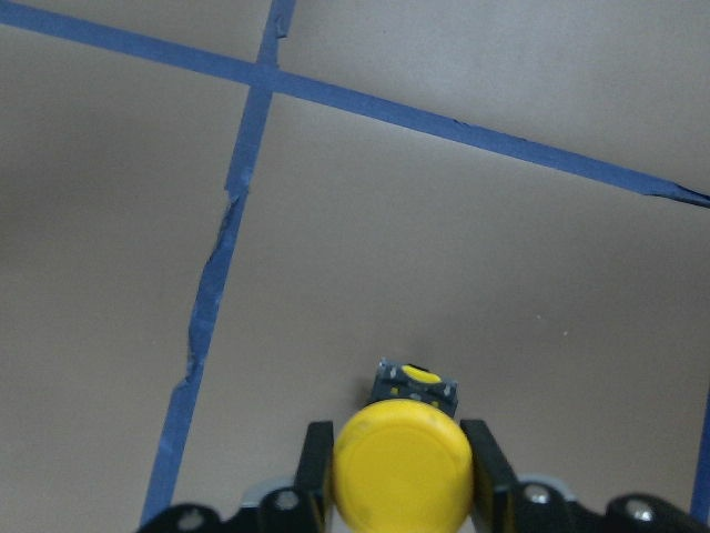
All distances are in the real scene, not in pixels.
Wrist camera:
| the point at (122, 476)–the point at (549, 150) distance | 9.1 inches |
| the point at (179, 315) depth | 8.2 inches |
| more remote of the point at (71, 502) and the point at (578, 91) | The point at (578, 91) |
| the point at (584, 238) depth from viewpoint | 9.4 inches |
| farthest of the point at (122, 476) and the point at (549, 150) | The point at (549, 150) |
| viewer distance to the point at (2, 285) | 7.9 inches |
